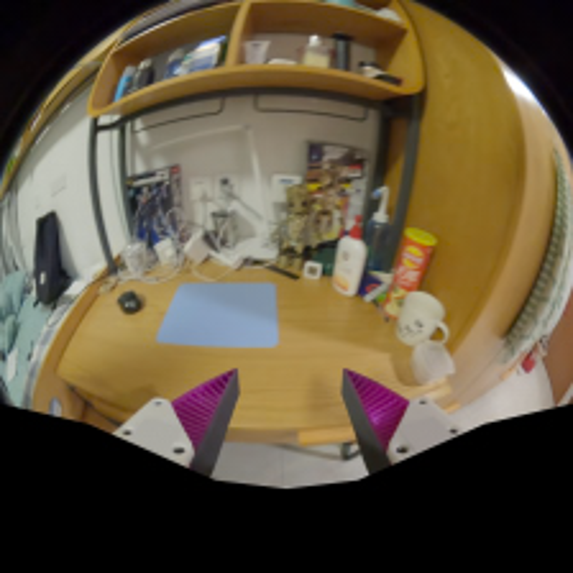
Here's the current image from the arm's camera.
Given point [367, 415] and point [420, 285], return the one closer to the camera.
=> I'd say point [367, 415].
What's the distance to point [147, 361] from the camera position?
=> I'd say 35.9 centimetres.
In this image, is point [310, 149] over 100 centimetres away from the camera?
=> no
